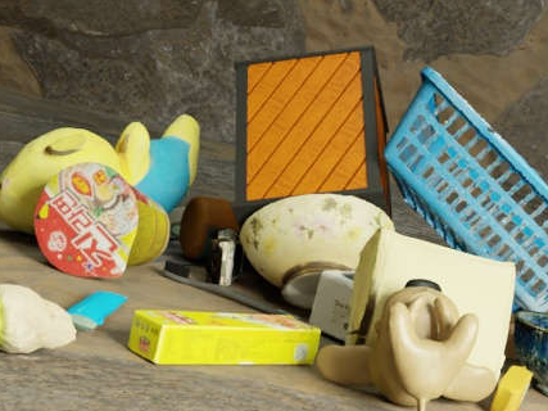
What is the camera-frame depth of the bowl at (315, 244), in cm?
109.4
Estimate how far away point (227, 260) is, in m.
1.123
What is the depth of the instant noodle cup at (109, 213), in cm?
108.1
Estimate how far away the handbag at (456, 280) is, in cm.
91.4
